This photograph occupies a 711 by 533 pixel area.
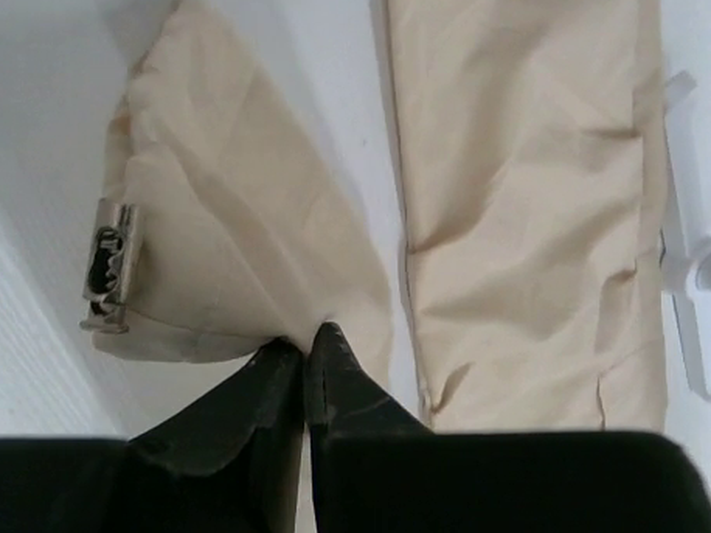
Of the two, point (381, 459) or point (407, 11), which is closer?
point (381, 459)

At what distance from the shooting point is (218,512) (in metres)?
0.049

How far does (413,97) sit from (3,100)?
0.198 metres

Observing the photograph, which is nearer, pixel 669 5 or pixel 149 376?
pixel 149 376

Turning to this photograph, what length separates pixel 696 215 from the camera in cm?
49.7

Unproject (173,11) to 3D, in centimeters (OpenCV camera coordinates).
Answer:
(-7.9, -11.0, 25.9)

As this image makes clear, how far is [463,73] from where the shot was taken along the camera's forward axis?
34.5 centimetres

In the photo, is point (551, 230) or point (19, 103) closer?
point (19, 103)

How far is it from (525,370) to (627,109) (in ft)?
0.658

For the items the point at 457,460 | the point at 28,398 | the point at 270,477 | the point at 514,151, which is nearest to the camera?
the point at 457,460

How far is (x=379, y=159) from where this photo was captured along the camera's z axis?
1.103 feet

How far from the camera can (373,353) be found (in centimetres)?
34.5

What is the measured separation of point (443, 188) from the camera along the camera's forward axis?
1.183 ft

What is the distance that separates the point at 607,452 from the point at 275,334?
0.096 meters

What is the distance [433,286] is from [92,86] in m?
0.221

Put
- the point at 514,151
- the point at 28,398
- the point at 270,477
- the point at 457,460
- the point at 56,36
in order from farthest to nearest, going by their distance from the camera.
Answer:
the point at 514,151, the point at 28,398, the point at 56,36, the point at 270,477, the point at 457,460

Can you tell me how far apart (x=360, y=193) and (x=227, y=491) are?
289mm

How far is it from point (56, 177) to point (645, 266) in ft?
1.464

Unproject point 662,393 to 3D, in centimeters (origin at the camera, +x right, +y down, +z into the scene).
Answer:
(29.6, 12.3, 58.9)

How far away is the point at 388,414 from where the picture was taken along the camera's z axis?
3.46 inches

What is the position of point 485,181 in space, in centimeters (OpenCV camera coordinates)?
(7.9, -5.2, 37.5)

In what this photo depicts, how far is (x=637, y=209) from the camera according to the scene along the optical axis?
1.547ft

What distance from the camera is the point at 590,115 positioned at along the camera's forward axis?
16.11 inches
